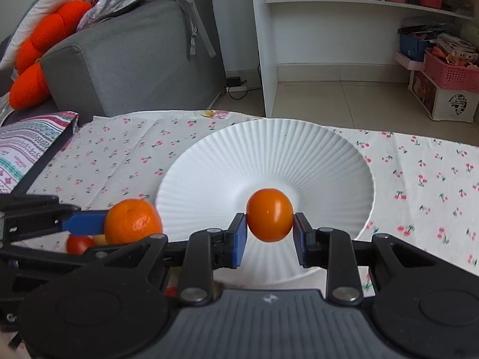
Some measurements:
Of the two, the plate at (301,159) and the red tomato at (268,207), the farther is the plate.
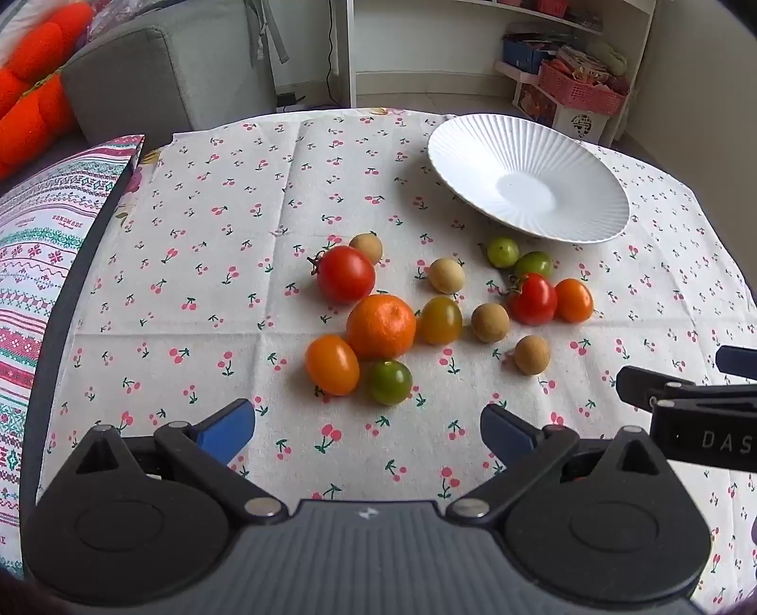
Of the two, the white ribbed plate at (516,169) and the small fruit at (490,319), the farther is the white ribbed plate.
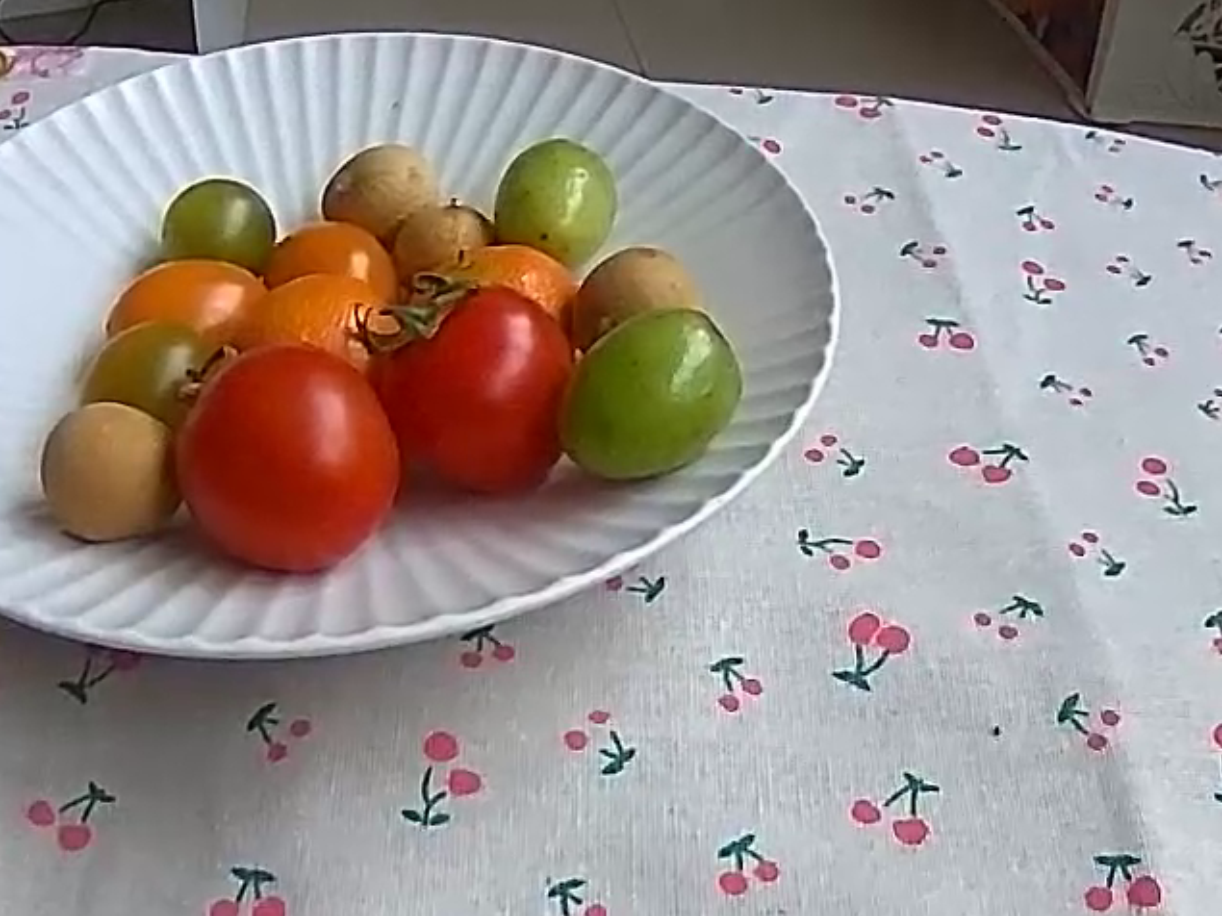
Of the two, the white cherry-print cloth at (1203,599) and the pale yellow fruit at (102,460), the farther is the white cherry-print cloth.
